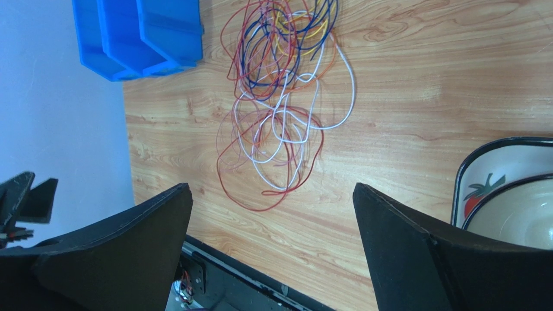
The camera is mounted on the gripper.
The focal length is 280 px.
remaining end effector advance to the beige bowl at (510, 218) = 23 mm
the beige bowl offset from gripper (L/R) = 197 mm right
side shift to align with the strawberry-patterned tray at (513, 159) = 202 mm right
